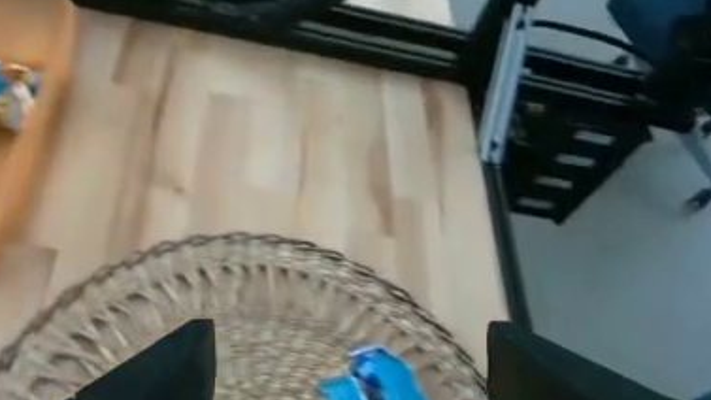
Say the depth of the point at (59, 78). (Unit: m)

0.486 metres

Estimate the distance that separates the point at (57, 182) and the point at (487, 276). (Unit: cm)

36.2 centimetres

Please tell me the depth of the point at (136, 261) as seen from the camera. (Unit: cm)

43.6 centimetres

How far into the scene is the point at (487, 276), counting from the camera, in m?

0.534 metres

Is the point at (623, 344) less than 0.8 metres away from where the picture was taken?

no

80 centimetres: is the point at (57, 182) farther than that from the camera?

no

